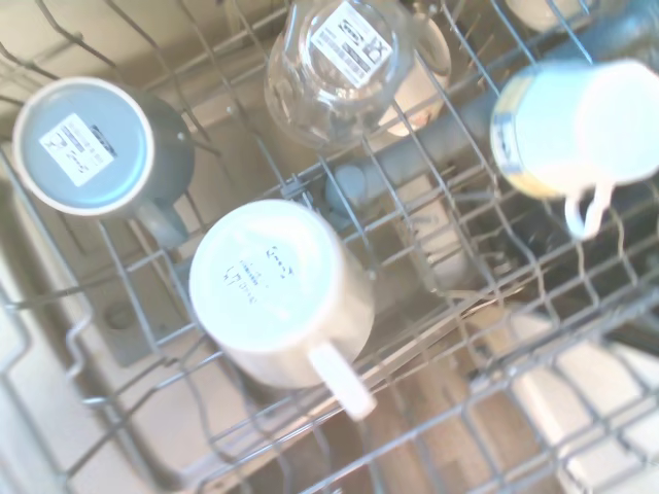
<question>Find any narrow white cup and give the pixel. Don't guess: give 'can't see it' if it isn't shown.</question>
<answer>(581, 130)</answer>
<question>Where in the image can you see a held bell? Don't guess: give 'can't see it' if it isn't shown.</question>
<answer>can't see it</answer>
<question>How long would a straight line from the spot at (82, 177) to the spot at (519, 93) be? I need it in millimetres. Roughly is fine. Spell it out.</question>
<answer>two hundred fifty-five millimetres</answer>
